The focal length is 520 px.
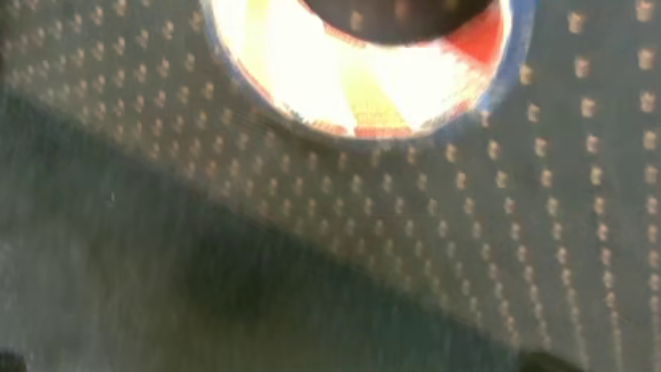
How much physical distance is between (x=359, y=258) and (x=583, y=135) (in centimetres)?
15.9

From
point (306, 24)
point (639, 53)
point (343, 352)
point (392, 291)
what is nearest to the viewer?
point (639, 53)

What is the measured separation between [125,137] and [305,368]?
178 millimetres

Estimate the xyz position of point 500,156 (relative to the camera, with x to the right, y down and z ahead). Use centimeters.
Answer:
(7.0, -1.2, 22.8)

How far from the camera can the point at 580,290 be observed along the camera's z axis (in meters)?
0.28

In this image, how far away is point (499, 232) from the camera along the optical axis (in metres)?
0.27

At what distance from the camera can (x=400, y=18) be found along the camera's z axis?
19.2 cm

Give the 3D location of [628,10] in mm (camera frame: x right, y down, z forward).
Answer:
(88, -53, 168)

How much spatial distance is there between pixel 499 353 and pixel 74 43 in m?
0.31

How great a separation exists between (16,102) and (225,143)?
0.500 feet

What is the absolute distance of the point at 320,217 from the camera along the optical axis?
1.011ft

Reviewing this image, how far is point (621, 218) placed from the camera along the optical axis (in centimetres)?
23.3

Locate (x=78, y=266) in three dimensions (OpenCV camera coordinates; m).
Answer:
(-0.146, 0.047, 0.287)

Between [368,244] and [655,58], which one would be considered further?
[368,244]

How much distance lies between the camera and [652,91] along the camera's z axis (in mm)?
185

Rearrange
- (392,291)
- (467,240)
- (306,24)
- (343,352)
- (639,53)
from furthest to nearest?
(392,291) → (343,352) → (467,240) → (306,24) → (639,53)

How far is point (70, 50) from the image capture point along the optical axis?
267mm

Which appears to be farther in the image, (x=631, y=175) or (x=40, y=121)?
(x=40, y=121)

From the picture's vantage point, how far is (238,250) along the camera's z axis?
0.32m

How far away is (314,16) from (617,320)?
8.84 inches

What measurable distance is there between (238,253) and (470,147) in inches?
6.24

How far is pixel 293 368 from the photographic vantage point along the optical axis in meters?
0.30

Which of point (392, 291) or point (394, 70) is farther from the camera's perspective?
point (392, 291)
